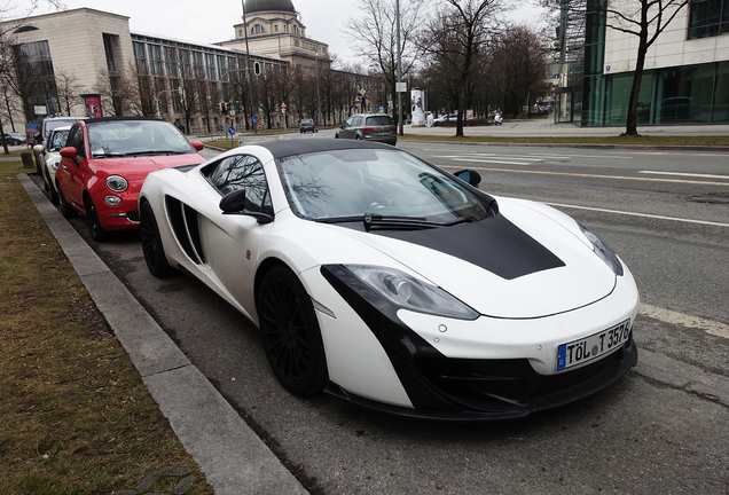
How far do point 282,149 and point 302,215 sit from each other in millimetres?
858

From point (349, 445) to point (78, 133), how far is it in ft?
23.6

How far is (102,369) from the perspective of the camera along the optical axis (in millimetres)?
3176

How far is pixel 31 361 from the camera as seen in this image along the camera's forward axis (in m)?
3.31

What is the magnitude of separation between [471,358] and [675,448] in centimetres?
98

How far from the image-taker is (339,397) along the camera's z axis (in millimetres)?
2512

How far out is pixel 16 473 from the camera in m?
2.24

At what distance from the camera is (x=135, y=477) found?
7.23 feet

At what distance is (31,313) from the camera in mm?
4133

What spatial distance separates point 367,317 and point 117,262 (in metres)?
4.49

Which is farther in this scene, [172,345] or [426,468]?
[172,345]

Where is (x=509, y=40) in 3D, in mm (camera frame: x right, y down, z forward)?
(8251, -11774, 30609)

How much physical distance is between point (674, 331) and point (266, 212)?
2.72 metres

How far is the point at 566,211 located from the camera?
25.1 feet

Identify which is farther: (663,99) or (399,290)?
(663,99)

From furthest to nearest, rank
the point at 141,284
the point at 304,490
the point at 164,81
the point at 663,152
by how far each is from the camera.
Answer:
the point at 164,81 > the point at 663,152 > the point at 141,284 > the point at 304,490

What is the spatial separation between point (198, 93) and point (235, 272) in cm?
7963

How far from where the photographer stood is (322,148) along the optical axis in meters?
3.73

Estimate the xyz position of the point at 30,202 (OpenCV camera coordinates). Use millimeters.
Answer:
(-6459, -875, 10398)

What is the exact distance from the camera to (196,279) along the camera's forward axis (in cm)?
433

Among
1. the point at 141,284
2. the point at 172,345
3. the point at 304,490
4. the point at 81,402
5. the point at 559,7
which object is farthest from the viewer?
the point at 559,7

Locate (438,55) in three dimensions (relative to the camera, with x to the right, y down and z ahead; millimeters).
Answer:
(5064, -13151, 36844)
